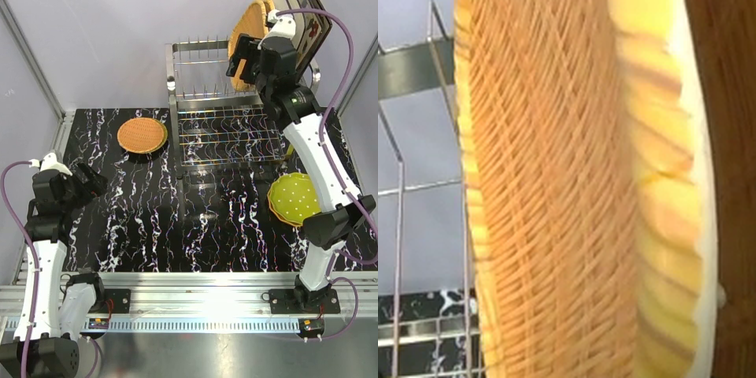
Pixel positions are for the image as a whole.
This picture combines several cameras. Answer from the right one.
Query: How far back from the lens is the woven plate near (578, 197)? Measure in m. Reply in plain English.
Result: From the lens, the woven plate near (578, 197) is about 0.189 m away.
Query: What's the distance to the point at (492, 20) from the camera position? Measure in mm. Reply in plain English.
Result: From where the picture was taken, the point at (492, 20) is about 251 mm away.
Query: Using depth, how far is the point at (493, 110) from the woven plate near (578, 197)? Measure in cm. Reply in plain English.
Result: In the real scene, the point at (493, 110) and the woven plate near (578, 197) are separated by 8.5 cm, point to point.
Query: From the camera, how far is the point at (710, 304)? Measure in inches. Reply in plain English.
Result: From where the picture was taken, the point at (710, 304) is about 3.7 in away.
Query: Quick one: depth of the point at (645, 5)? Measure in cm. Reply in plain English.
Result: From the lens, the point at (645, 5) is about 10.0 cm away.
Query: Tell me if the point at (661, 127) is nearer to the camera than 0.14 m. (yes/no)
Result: yes
